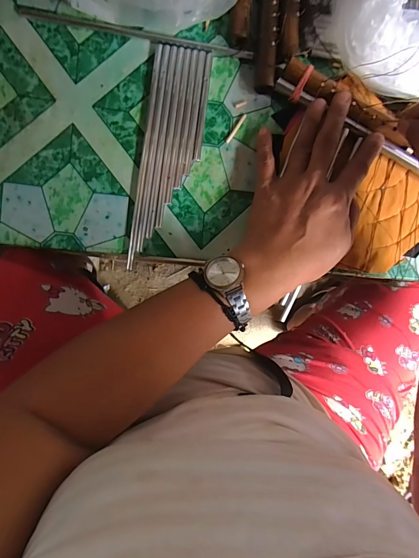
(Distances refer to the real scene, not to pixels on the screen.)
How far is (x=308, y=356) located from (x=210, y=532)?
0.331m

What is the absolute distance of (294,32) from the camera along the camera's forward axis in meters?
0.288

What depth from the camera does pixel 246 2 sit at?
0.280 meters

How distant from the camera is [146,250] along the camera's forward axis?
11.60 inches

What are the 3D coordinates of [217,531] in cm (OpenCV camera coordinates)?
(0.4, 12.9, 16.3)

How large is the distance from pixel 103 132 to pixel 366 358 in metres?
0.424

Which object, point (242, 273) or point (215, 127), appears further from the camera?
point (215, 127)

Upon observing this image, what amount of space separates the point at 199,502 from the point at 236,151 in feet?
0.910

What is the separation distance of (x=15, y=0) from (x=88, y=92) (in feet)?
0.314

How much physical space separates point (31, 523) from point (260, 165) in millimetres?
305

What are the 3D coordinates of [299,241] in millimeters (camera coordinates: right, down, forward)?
(74, -31, 263)

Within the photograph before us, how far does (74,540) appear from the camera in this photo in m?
0.158

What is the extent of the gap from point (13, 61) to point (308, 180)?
27.5 centimetres

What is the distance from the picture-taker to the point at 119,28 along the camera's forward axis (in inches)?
11.21

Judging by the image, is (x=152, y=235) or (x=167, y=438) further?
(x=152, y=235)

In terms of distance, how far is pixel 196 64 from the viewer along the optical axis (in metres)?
0.292

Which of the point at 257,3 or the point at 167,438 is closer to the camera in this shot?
the point at 167,438

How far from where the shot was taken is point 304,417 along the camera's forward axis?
28.9 cm

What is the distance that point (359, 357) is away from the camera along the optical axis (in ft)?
1.446

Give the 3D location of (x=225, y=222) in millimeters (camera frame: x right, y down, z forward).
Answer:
(16, -54, 304)

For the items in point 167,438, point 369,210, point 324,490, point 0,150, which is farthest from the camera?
point 369,210

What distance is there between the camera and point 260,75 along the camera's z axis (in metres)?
0.289

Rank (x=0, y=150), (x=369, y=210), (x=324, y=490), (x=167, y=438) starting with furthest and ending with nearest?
(x=369, y=210)
(x=0, y=150)
(x=167, y=438)
(x=324, y=490)
